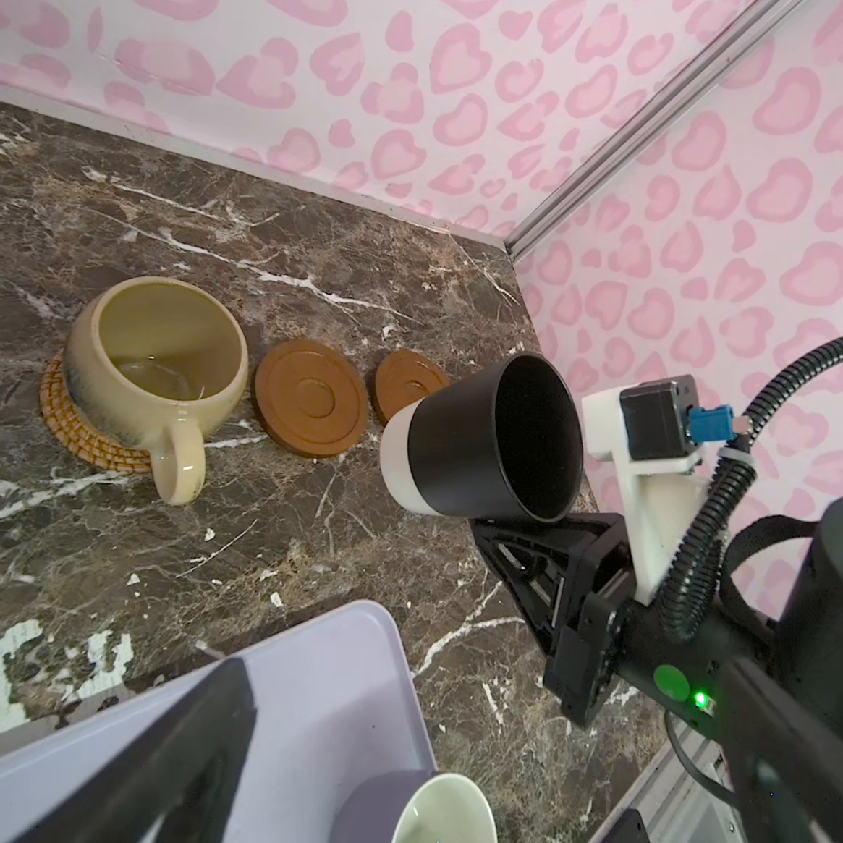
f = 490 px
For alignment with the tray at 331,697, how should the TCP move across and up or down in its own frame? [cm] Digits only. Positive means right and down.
[-11.1, 26.4]

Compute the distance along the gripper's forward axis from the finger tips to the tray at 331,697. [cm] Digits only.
18.0

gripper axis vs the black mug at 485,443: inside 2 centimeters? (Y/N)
N

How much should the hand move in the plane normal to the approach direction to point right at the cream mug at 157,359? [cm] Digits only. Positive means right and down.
[-24.3, 4.8]

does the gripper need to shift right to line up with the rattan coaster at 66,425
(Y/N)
N

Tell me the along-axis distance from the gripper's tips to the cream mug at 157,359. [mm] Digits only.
290

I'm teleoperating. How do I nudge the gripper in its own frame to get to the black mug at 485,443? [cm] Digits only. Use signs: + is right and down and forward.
[0.5, 3.5, 14.7]

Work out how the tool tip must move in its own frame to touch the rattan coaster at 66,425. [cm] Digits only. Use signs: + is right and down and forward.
[-27.5, 6.9, 23.0]

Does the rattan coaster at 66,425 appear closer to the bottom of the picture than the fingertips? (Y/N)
N

